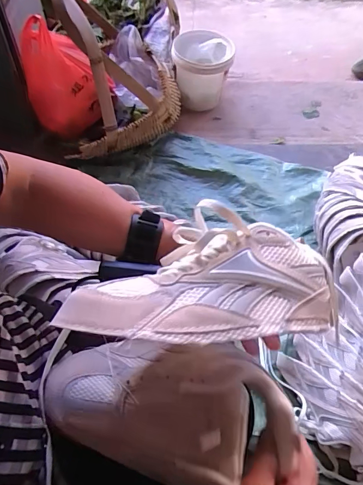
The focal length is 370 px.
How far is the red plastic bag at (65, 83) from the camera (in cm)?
103.8
